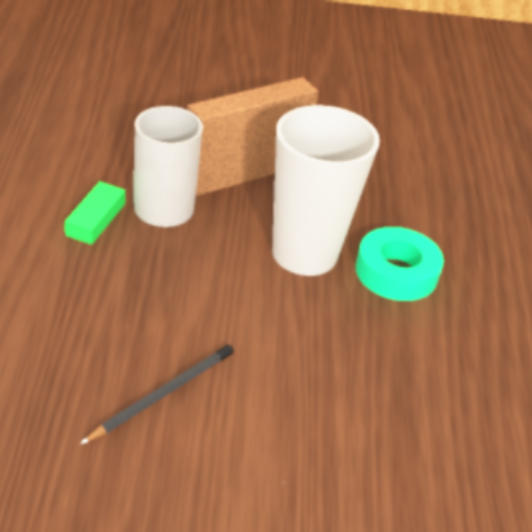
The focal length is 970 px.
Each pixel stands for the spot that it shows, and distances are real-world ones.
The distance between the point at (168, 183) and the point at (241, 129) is 0.084m.
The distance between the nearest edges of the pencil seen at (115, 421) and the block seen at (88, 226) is 0.146m.
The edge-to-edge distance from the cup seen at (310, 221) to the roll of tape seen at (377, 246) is 0.013m.
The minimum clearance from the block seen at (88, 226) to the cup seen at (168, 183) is 0.007m.
